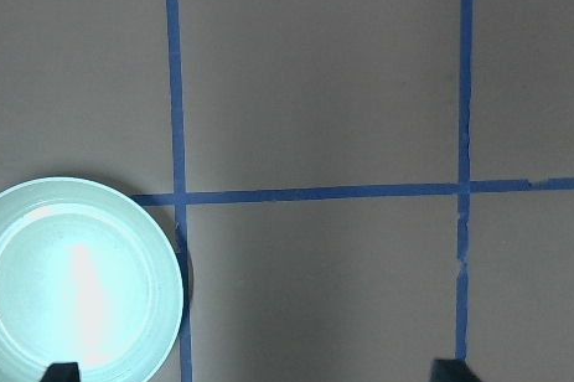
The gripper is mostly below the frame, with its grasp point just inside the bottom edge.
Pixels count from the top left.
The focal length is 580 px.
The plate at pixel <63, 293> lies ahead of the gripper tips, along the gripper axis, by 32.8 centimetres.
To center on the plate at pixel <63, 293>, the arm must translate left.
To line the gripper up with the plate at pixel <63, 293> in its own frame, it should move 14.6 centimetres to the left and 7.8 centimetres down.
